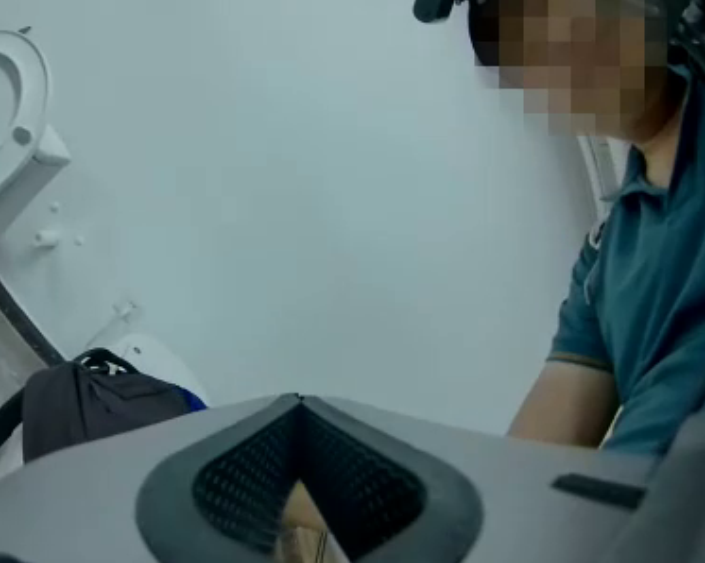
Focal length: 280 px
Input: Taking depth into account, what's the distance between the point at (84, 403) and the point at (324, 17)? (in centimetres) Number only.
Output: 124.5
Input: Depth of the point at (498, 191) minus depth of the point at (403, 10)? (in centimetres) Number only.
Output: 33.4
Input: What distance is there between the point at (498, 191) and the point at (350, 206)? (in centimetres) Number only.
Output: 71.3
Input: Between the point at (456, 403) and the point at (84, 152), how far is it? (in centimetres) Number only.
Output: 188.9
Input: If I'm looking through this camera, how far away is the point at (324, 17)? (in centimetres) Number only.
Output: 77.3
Input: Compute the depth of the point at (350, 206) in camera coordinates. (in centimetres) Number only.
Output: 96.3
Input: Let me know the depth of the point at (84, 152). (in centimetres) Number only.
Output: 58.6
Input: The point at (456, 403) nearer to the lens than the point at (84, 403)? (Y/N)
Output: N.
